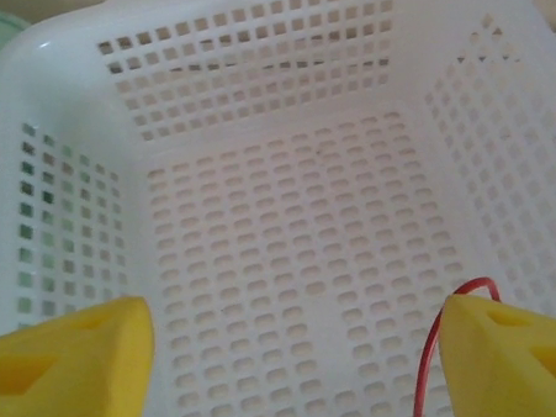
1. The white perforated plastic basket @ (53, 45) — how far ahead of the fingertips along the approach axis?
16.7 cm
2. Which way must you shift to be aligned with the white perforated plastic basket @ (53, 45): left or right?
Left
